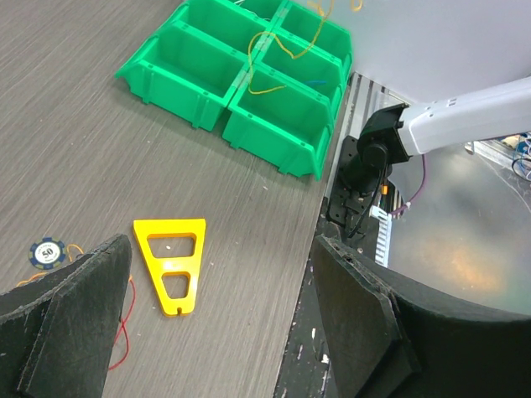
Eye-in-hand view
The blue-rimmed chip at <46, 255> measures 0.042 m across.
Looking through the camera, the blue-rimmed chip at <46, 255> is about 0.429 m away.
